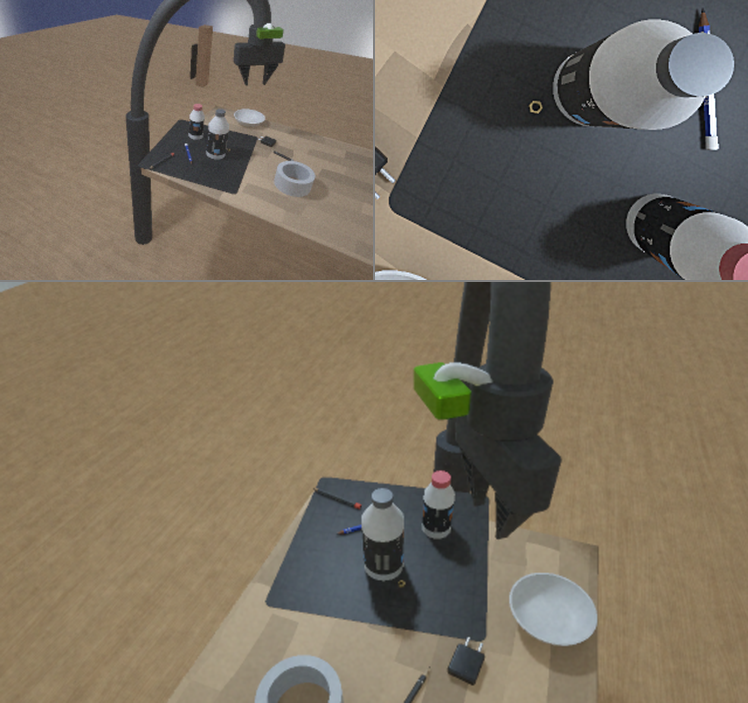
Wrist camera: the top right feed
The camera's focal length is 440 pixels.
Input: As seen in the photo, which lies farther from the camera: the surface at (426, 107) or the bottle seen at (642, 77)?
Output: The surface at (426, 107), by depth.
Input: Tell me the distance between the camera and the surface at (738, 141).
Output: 0.421 meters, roughly.
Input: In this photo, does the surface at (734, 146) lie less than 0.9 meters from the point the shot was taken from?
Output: yes
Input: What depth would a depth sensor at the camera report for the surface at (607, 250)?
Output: That's 0.398 meters.
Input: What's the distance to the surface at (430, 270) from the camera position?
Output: Somewhere near 0.361 meters.
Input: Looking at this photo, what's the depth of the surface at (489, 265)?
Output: The surface at (489, 265) sits about 0.373 meters away.
